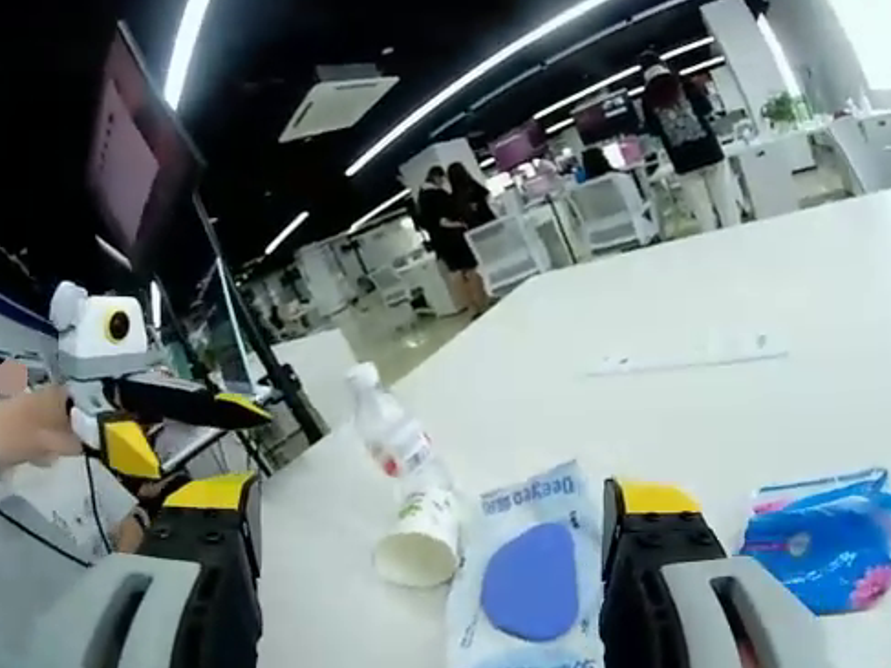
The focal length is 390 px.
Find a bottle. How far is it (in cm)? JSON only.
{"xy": [396, 438], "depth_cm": 36.2}
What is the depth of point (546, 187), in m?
3.449
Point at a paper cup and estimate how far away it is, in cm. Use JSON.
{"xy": [416, 553], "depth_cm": 27.7}
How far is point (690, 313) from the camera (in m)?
0.499
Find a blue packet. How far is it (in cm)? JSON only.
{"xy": [529, 507], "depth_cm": 30.8}
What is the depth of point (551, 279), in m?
1.094
